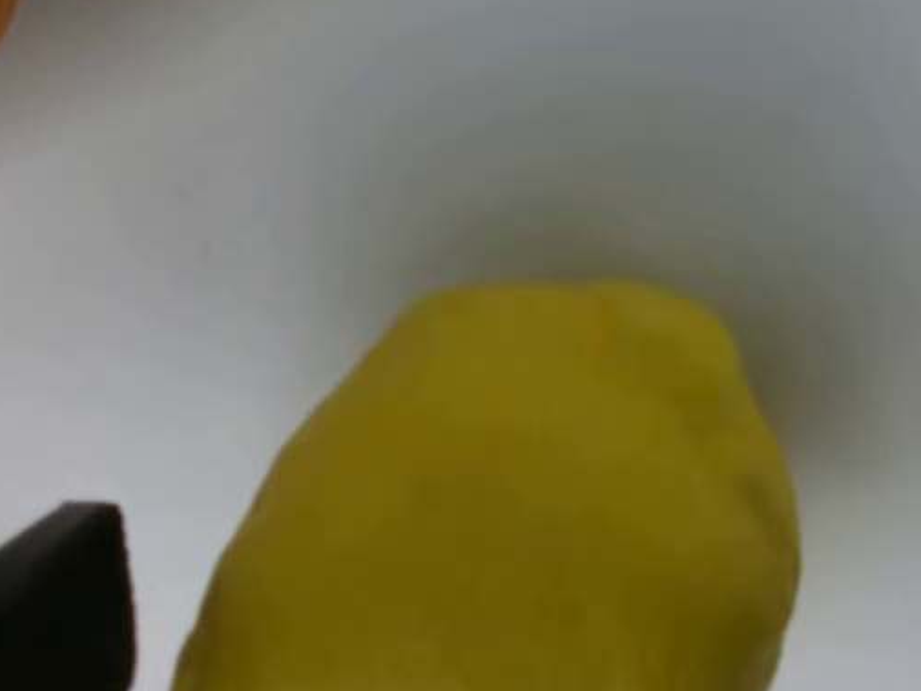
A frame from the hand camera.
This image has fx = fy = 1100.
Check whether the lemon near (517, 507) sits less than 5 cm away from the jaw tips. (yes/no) Yes
